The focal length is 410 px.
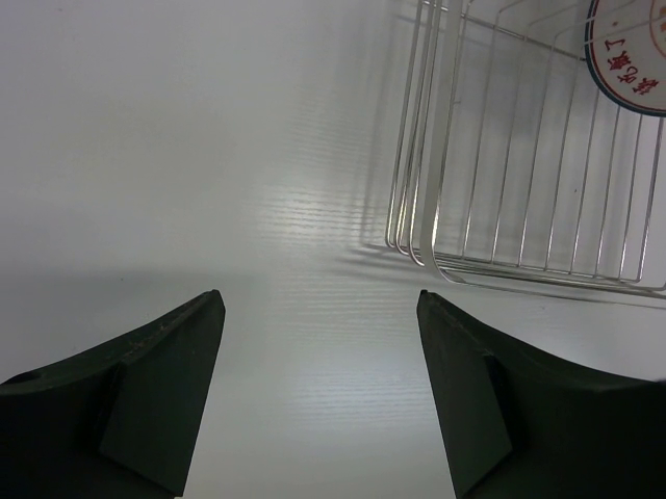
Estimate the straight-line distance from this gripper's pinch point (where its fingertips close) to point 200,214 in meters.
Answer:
0.173

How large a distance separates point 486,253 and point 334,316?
152mm

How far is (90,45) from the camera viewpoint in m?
0.262

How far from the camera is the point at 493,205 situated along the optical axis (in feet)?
1.209

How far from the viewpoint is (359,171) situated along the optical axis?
1.077ft

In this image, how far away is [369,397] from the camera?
0.340 metres

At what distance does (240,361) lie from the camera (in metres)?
0.307

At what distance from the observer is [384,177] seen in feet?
1.100

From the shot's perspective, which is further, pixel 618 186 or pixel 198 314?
pixel 618 186

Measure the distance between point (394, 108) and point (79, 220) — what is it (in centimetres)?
24.8

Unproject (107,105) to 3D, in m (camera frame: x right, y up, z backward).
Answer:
(-0.153, 0.097, -0.270)

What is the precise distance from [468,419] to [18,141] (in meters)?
0.301

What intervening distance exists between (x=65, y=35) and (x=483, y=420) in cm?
31.7

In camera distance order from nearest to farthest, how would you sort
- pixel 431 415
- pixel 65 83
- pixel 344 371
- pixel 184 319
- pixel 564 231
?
pixel 184 319 < pixel 65 83 < pixel 344 371 < pixel 431 415 < pixel 564 231

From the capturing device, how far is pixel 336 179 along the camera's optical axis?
1.058 ft

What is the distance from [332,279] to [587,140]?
29.2cm

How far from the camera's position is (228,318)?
30.2 centimetres

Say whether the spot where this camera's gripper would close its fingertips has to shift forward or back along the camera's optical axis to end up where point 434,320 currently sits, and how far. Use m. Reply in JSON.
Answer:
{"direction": "back", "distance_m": 0.023}

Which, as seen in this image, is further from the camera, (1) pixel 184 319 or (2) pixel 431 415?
(2) pixel 431 415

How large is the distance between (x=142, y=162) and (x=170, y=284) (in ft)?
0.283

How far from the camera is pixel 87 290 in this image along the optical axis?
0.896ft

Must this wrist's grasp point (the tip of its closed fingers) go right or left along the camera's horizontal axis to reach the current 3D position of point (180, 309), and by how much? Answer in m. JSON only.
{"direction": "left", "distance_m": 0.041}

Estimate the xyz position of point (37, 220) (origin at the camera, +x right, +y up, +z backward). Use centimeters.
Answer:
(-19.4, 1.9, -26.1)

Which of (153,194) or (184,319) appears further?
(153,194)

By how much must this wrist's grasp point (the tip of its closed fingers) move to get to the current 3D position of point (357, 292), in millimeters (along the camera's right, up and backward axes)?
(23, -16, -183)

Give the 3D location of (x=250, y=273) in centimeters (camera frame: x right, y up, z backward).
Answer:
(-6.5, -1.8, -30.5)

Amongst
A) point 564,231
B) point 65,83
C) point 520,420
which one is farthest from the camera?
point 564,231
